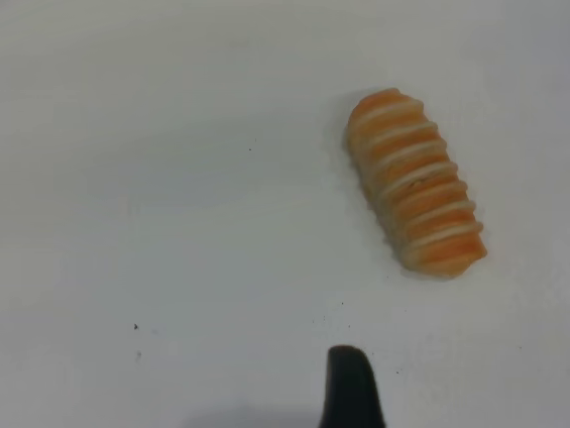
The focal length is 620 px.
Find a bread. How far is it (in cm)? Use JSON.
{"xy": [416, 197], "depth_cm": 43.0}
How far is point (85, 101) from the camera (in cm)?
50.8
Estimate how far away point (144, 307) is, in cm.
45.9
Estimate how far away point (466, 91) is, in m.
0.49
